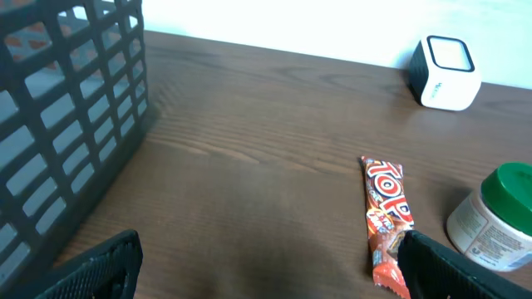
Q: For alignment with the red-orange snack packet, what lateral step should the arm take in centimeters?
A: right 12.1
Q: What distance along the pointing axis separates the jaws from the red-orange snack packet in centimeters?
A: 14.3
